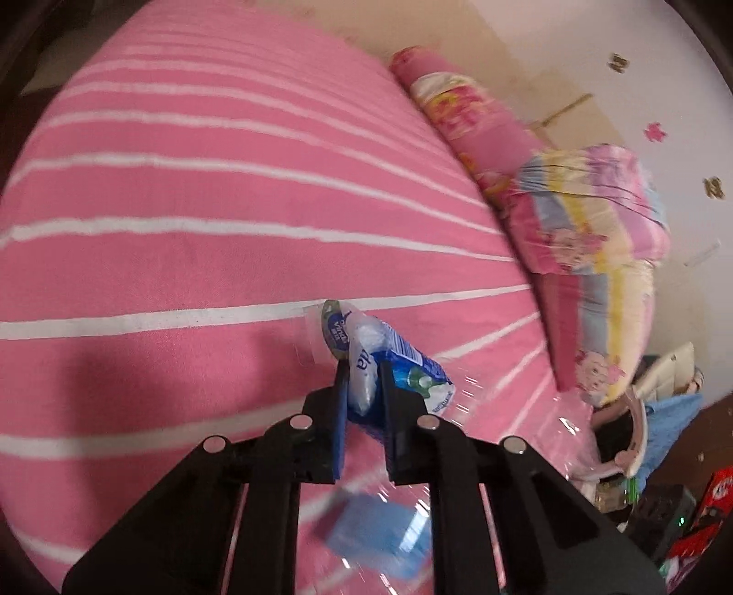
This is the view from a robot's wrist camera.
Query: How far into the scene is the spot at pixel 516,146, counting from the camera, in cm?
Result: Around 55.0 cm.
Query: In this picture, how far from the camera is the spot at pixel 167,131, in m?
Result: 0.169 m.
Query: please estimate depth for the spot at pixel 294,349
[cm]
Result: The spot at pixel 294,349 sits about 18.0 cm away.
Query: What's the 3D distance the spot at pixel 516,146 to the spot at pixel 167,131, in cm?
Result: ~70.3 cm
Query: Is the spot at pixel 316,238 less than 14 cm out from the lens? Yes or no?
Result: no
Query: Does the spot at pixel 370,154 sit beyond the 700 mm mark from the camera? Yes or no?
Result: no
